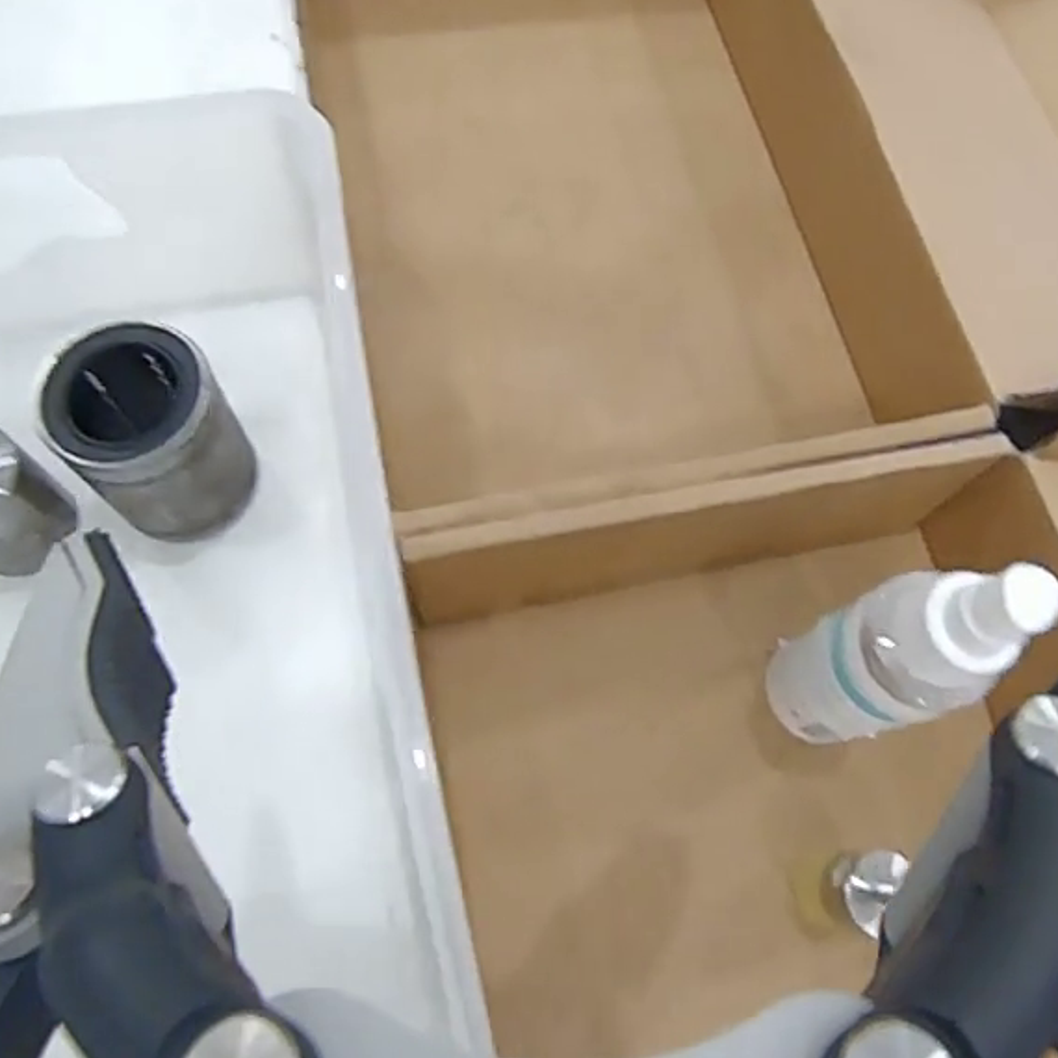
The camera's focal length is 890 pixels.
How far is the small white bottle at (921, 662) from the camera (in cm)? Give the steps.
Actual size ≈ 4.0 cm
Endpoints: (890, 578), (941, 715)
Size in the image = √((941 − 890)² + (715 − 578)²) = 146 px
Depth = focal length × actual size / size in the image = 890 × 4.0 / 146 = 24.4 cm
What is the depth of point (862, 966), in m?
0.299
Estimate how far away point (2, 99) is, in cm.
38.9
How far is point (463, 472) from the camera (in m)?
0.347
